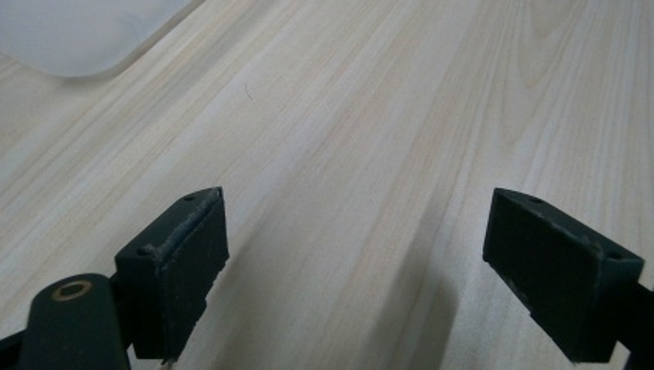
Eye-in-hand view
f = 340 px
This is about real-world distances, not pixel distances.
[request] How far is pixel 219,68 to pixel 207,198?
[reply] Best guess: 88mm.
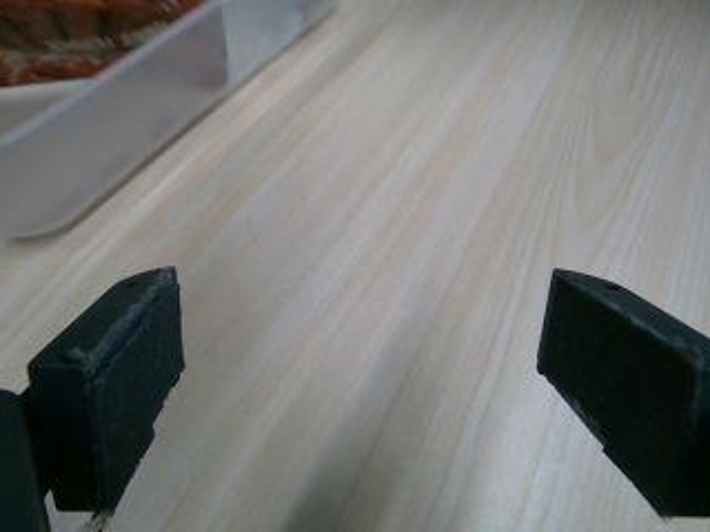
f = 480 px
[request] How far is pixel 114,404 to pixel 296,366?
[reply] Best guess: 91mm.
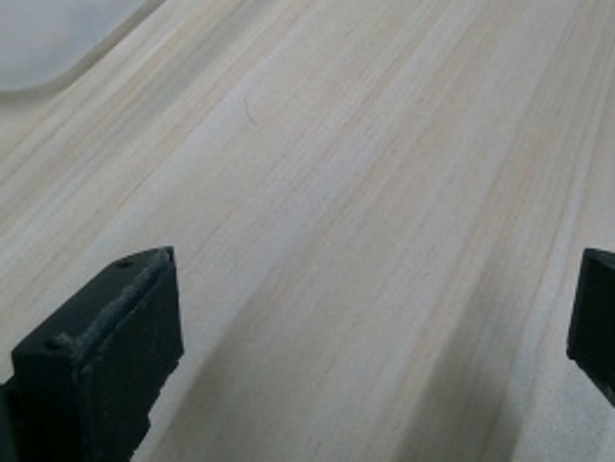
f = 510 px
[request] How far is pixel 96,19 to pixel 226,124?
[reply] Best guess: 56mm.
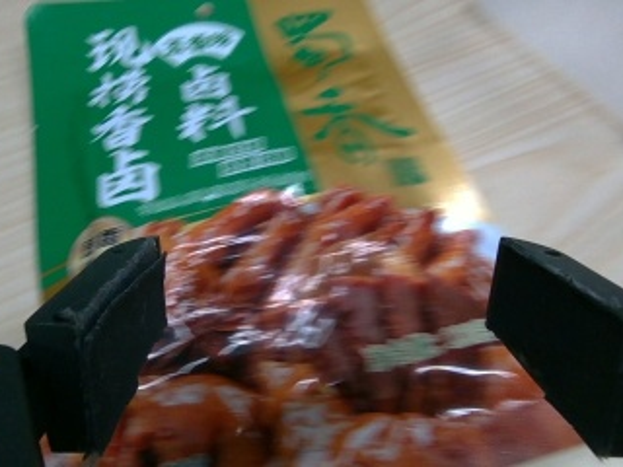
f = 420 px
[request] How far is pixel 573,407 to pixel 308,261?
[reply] Best guess: 83mm.
